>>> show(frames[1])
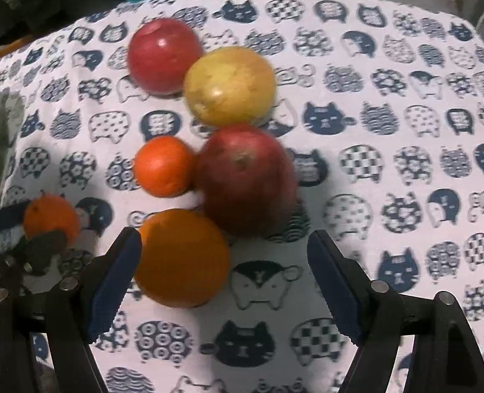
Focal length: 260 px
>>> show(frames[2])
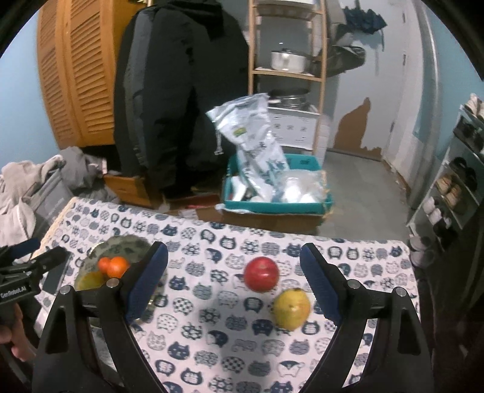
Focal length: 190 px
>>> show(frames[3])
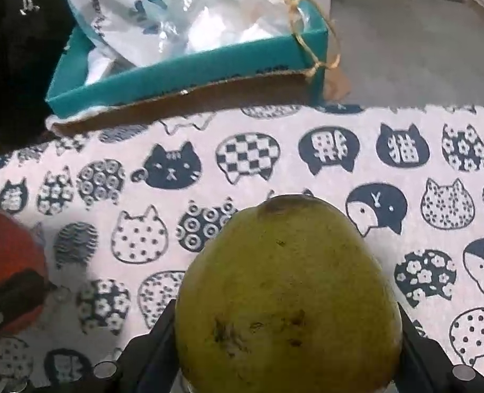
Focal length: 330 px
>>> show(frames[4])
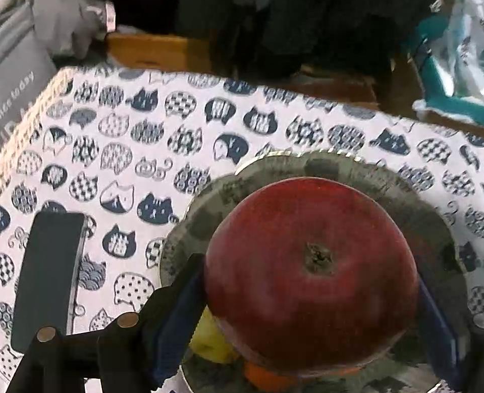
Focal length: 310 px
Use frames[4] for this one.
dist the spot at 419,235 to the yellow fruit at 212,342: 19.4 cm
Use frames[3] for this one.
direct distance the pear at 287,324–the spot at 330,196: 13.7 cm
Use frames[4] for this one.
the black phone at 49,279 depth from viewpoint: 26.4 cm
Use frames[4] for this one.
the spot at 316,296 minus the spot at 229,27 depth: -45.9 cm
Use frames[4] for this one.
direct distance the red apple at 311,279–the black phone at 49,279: 29.4 cm
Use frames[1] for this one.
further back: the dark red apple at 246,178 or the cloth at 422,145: the cloth
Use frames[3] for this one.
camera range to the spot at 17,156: 24.5 cm
